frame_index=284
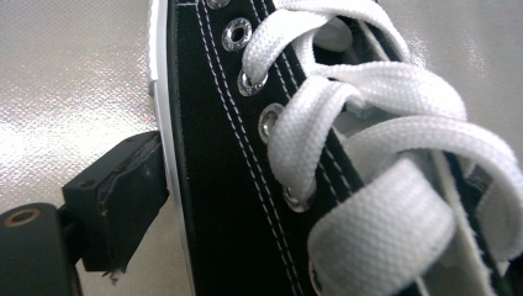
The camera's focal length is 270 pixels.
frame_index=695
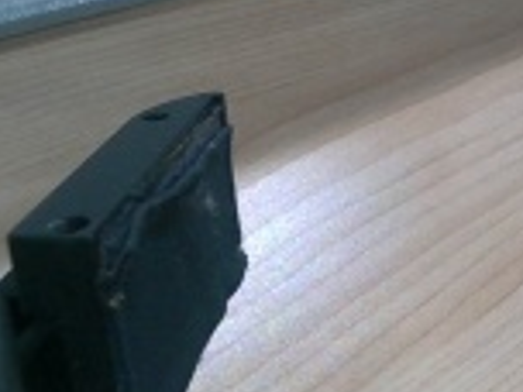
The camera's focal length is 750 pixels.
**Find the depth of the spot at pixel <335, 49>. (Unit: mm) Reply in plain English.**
Along the camera's viewing axis, the spot at pixel <335, 49> is 234 mm out.

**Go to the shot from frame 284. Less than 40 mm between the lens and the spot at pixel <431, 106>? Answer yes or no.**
No.

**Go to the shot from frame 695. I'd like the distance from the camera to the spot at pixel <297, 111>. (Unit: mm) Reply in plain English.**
In camera coordinates, the spot at pixel <297, 111> has a depth of 219 mm.

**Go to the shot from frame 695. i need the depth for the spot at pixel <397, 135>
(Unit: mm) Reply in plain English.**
Seen from the camera, the spot at pixel <397, 135> lies at a depth of 223 mm.

